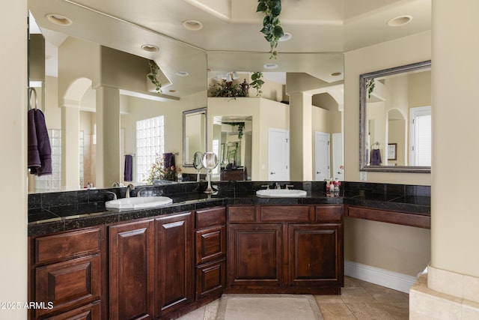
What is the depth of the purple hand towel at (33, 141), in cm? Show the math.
Edges: (34, 108), (34, 173)
Physical size ≈ 38.3 cm
Size in the image = 173 − 108 = 65 px
Focal length ≈ 290 px
Depth = focal length × physical size / size in the image = 290 × 38.3 / 65 = 170.9 cm
